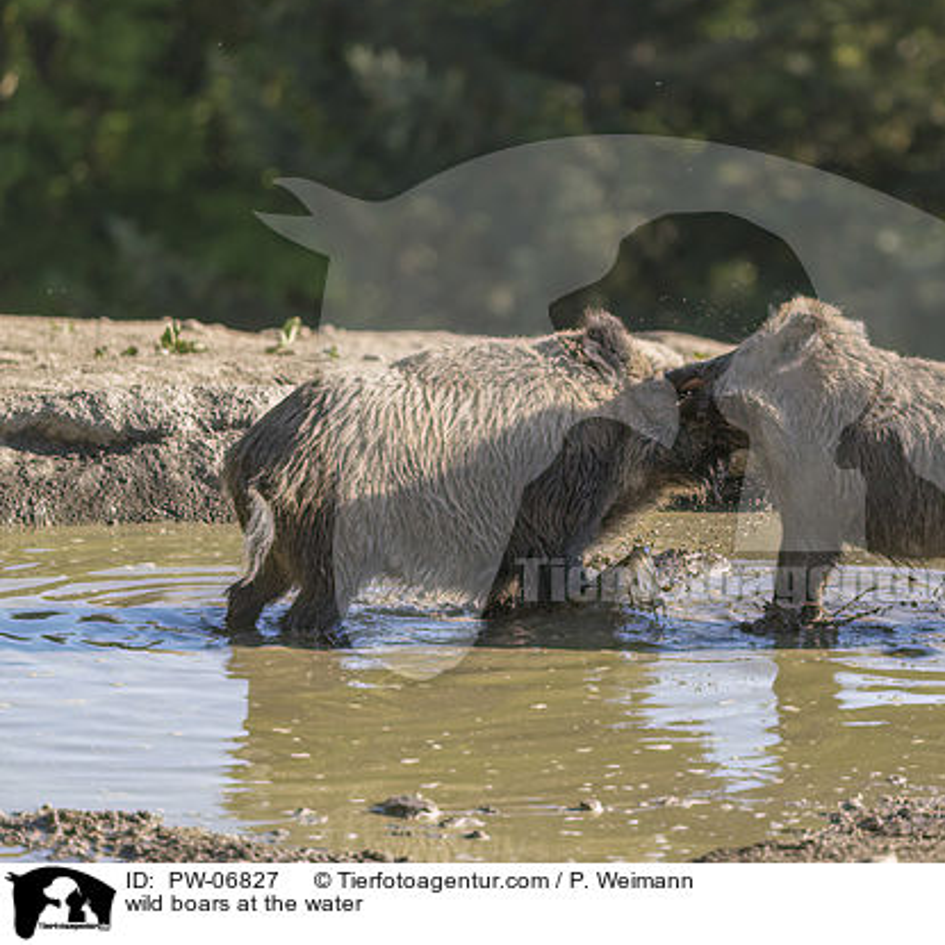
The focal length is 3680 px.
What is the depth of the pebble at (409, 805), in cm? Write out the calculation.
Edge pixels: (369, 807), (438, 807)
Physical size ≈ 18.5 cm
Size in the image = 438 − 369 = 69 px
Distance from the camera = focal length × physical size / size in the image = 3680 × 18.5 / 69 = 986.7 cm
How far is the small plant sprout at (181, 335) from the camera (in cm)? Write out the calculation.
Edge pixels: (157, 345), (205, 345)
Physical size ≈ 30.4 cm
Size in the image = 205 − 157 = 48 px
Distance from the camera = focal length × physical size / size in the image = 3680 × 30.4 / 48 = 2330.7 cm
